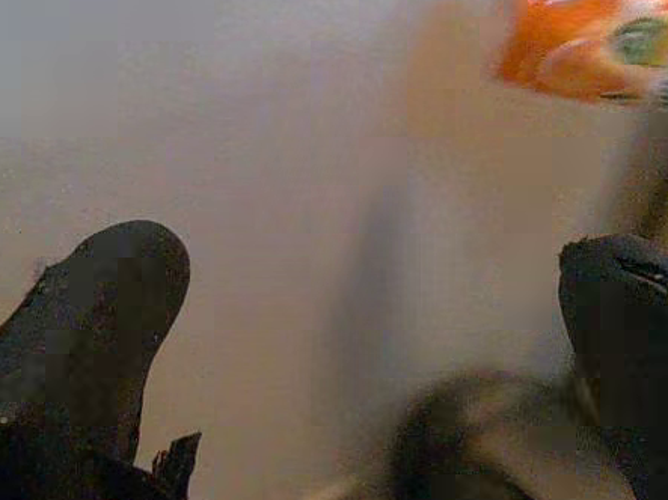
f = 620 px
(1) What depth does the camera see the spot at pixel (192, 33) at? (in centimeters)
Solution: About 24.7 cm.
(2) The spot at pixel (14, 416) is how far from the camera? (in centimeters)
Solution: About 5.9 cm.
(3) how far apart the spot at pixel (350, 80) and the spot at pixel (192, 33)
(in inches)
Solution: About 3.5 in.
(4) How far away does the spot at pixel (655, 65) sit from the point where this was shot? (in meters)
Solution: About 0.244 m.
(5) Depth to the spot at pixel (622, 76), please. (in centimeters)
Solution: About 25.1 cm.
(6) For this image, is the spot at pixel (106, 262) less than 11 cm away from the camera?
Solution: Yes.
